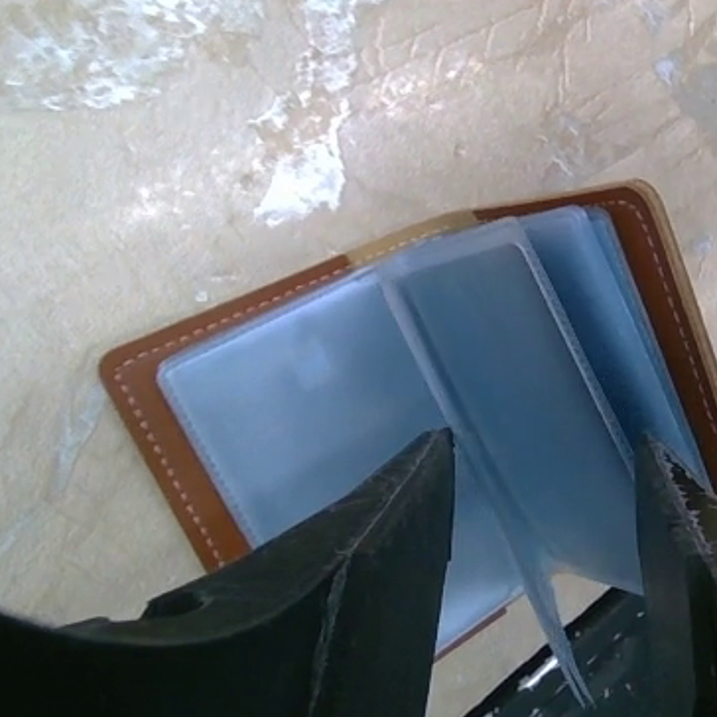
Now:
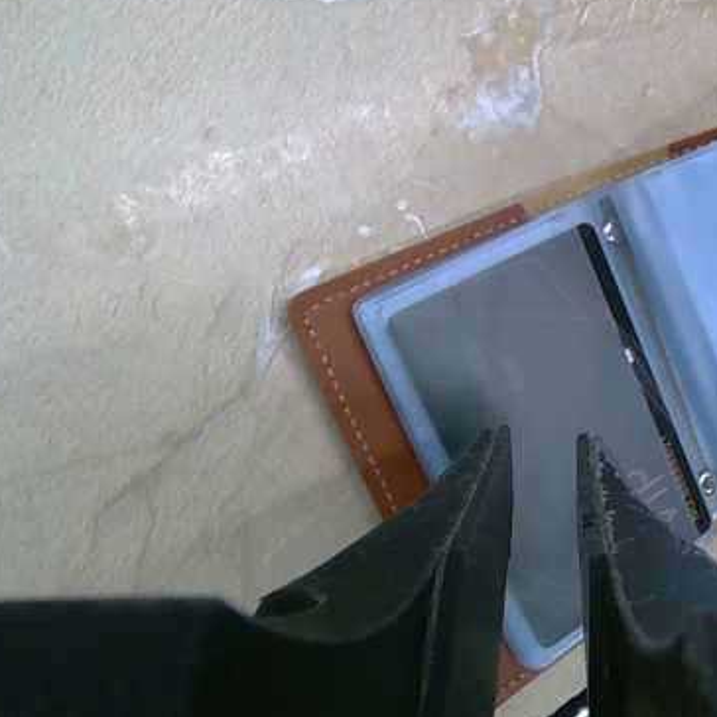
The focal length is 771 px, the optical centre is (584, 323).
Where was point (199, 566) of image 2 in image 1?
hidden
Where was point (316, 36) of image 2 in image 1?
[91, 143]
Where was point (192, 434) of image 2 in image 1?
out of view
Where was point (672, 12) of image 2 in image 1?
[482, 69]
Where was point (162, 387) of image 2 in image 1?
out of view
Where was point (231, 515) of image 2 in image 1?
[46, 614]
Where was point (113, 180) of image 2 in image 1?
out of view
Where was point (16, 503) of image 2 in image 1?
out of view
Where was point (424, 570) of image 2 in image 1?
on the gripper
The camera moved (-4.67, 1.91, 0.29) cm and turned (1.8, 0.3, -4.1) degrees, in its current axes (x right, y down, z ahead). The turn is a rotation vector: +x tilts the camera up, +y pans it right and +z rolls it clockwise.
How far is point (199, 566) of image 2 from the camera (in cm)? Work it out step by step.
Match in image 1: hidden, so can't triangulate
Depth by eye ~ 15.1 cm
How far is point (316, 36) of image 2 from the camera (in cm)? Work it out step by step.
Match in image 1: (91, 143)
Lens distortion: small
Without the rotation = (91, 143) rotated by (-1.8, -0.3, 4.1) degrees = (102, 133)
Shift in x = 102 - 316 = -214 px
Pixels from centre = 102 - 584 = -482 px
Depth = (focal length * move right - pixels from centre * move ahead) / shift = (771 * (-4.67) - (-482) * 0.29) / (-214) = (-3600.57 - (-139.78)) / (-214) = -3460.79 / (-214) = 16.2 cm
